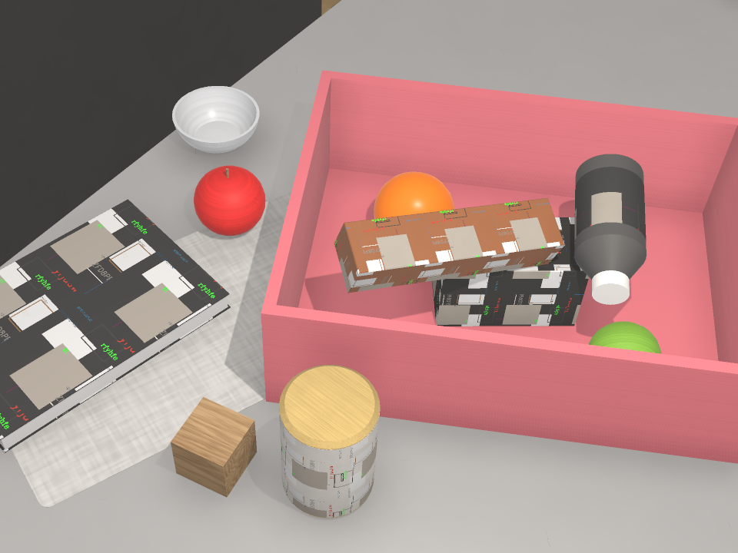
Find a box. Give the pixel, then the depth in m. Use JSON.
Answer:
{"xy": [447, 244], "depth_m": 0.854}

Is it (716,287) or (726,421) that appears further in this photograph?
(716,287)

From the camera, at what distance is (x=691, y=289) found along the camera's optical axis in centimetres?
100.5

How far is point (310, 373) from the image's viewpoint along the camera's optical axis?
793mm

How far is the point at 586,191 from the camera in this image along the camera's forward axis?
0.91 meters

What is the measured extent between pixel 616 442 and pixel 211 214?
1.365 feet

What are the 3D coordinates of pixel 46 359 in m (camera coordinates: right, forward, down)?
(-0.273, 0.901, 0.070)

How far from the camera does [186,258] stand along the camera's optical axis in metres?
0.98

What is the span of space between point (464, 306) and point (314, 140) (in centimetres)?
19.8

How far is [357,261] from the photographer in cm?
82.7

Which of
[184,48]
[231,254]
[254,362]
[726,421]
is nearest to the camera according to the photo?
[726,421]

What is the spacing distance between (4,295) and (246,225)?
22.5 centimetres

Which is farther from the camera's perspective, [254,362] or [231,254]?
[231,254]

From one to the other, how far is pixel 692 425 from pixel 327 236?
0.38 metres

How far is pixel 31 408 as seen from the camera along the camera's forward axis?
2.847ft

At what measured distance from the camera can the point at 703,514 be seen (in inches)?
33.58

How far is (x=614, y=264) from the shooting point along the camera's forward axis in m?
0.86

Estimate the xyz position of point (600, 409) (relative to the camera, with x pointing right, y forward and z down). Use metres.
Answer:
(0.186, 0.853, 0.107)

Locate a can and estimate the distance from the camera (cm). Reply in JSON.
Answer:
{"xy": [328, 440], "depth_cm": 75.6}
